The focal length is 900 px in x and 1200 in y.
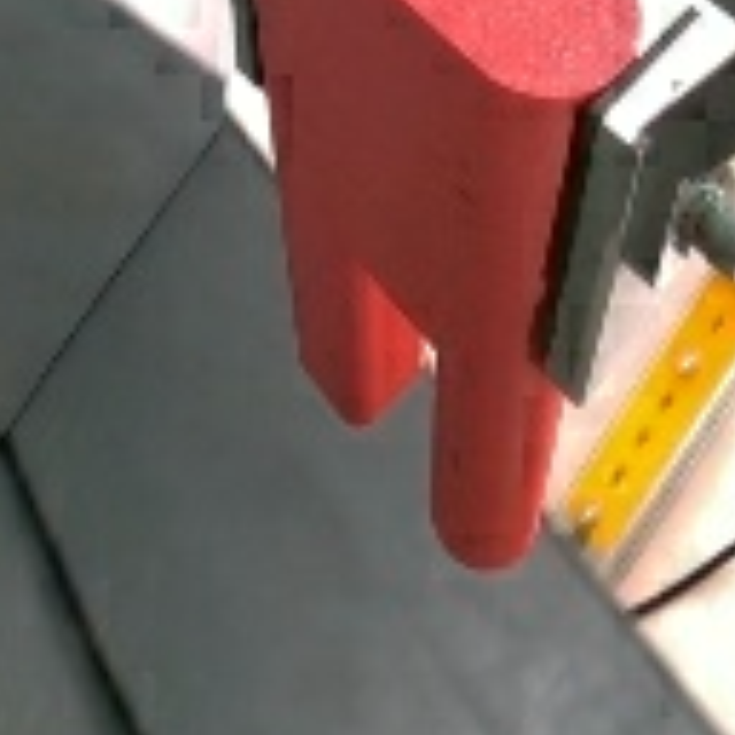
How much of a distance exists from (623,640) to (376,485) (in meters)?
0.129

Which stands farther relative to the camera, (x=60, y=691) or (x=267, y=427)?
(x=267, y=427)

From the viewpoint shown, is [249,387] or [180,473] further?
[249,387]

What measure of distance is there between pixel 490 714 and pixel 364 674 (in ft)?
0.185

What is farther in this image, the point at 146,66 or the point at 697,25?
the point at 146,66

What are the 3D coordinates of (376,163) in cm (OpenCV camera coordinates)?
(0.1, -2.3, 13.5)

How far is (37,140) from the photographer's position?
0.481m

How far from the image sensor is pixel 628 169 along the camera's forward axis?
101mm

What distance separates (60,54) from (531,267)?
1.433ft

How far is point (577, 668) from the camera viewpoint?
1.323 ft

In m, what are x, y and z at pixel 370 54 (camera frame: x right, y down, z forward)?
(0.000, -0.032, 0.123)

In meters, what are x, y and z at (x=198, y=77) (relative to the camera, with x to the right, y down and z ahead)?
(-0.110, -0.142, 0.583)

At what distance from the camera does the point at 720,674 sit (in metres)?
0.481

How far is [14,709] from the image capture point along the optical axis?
36.0 cm

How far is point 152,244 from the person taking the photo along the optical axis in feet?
1.762

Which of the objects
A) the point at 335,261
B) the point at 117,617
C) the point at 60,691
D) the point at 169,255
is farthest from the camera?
the point at 169,255

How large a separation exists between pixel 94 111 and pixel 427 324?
41.7 cm

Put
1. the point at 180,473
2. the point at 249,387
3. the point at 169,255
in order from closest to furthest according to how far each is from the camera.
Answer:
the point at 180,473, the point at 249,387, the point at 169,255

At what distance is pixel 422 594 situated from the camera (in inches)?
16.55

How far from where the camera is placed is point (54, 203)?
48.9cm

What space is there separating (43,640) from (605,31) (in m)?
0.357

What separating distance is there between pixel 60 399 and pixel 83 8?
0.169 metres

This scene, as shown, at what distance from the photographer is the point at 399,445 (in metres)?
0.463
